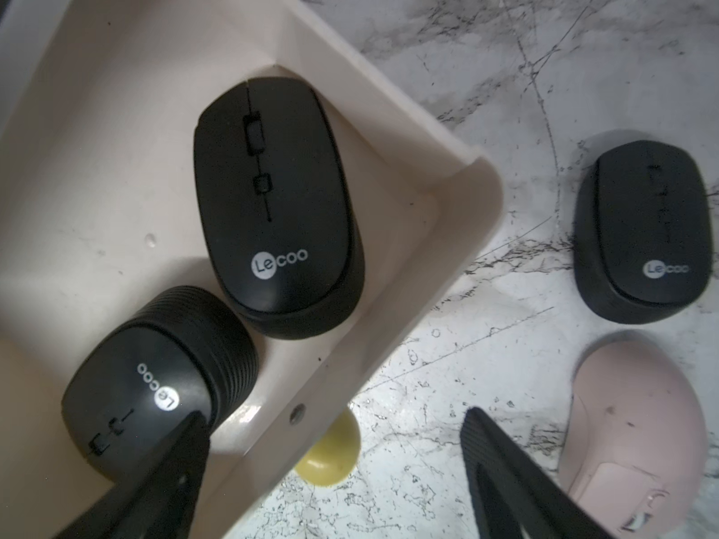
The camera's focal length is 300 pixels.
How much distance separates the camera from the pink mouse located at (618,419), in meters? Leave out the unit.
0.185
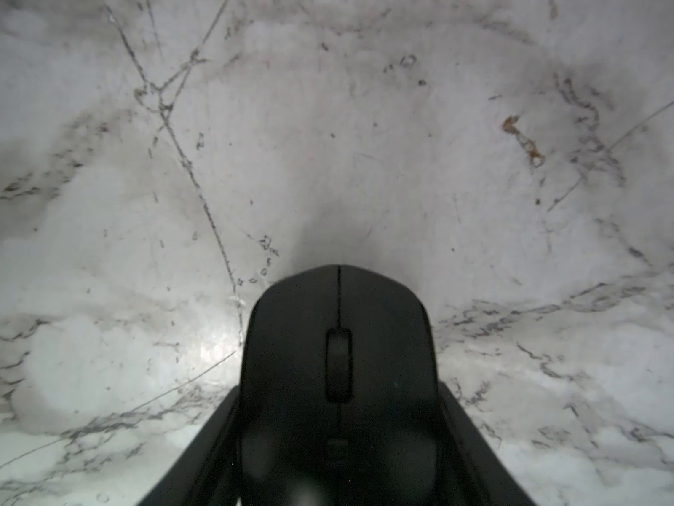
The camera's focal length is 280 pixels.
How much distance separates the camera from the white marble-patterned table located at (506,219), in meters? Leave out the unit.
0.098
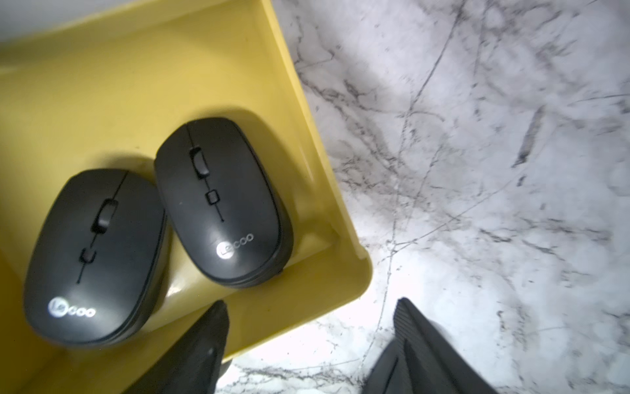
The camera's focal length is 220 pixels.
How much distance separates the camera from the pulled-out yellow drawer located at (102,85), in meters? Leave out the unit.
0.128
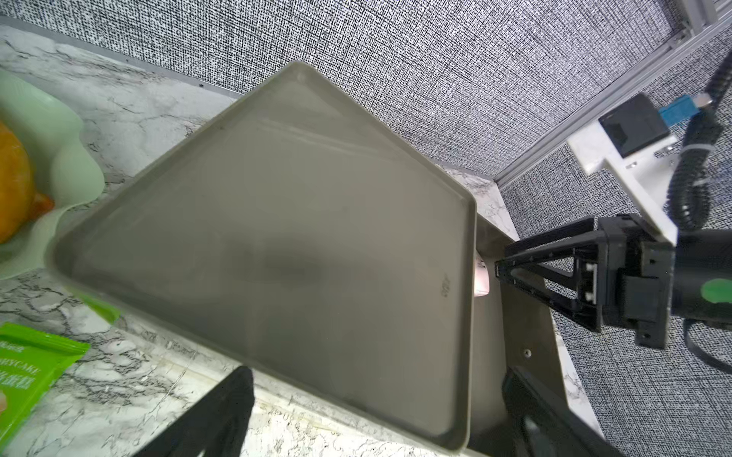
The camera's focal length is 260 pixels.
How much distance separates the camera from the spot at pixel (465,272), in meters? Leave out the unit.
0.201
